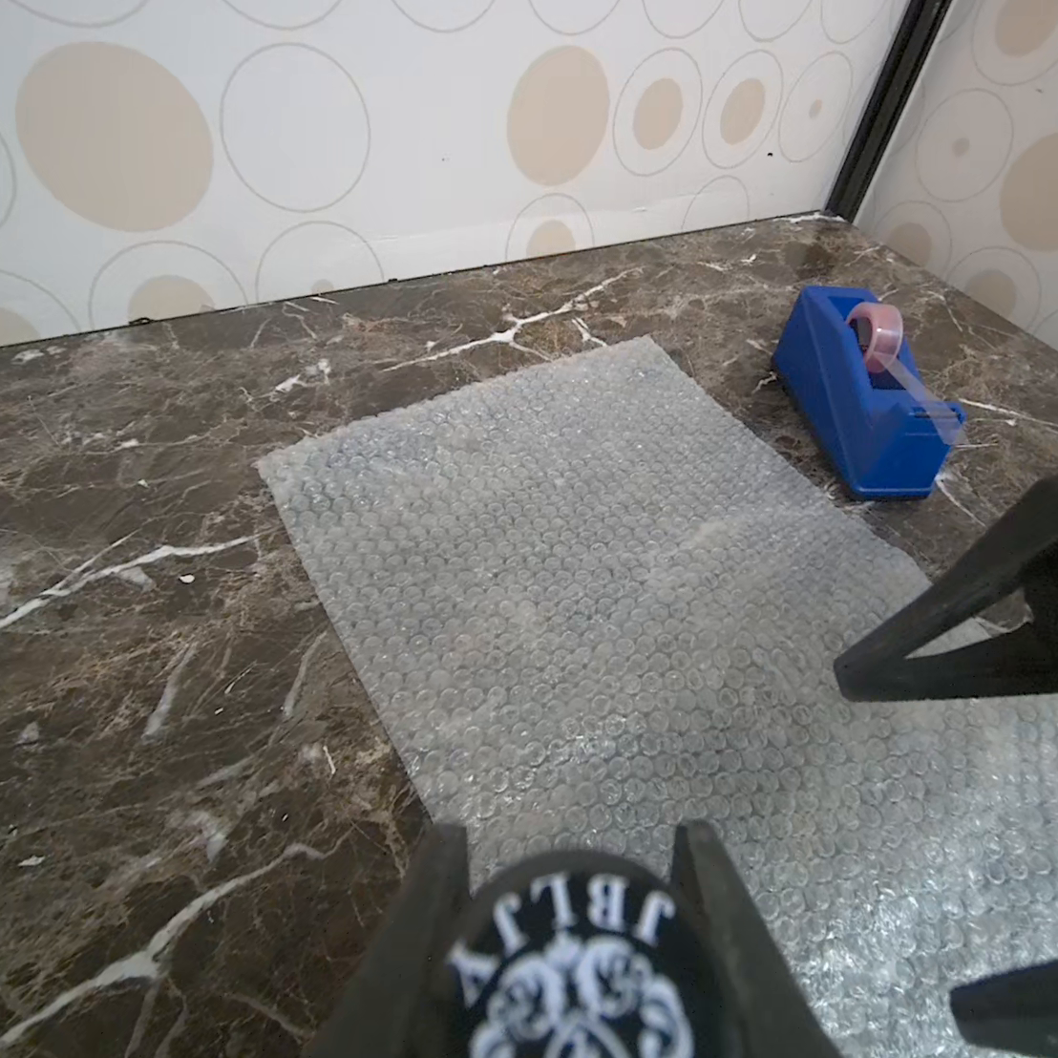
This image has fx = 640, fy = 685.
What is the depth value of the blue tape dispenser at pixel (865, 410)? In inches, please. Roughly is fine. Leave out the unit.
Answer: 16
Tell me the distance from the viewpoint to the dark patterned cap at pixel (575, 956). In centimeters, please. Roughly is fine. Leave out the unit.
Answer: 6
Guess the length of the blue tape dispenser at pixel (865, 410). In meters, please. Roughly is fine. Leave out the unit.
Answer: 0.16
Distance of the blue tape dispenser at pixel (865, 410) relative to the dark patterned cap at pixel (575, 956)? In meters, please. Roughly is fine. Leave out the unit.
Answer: 0.42
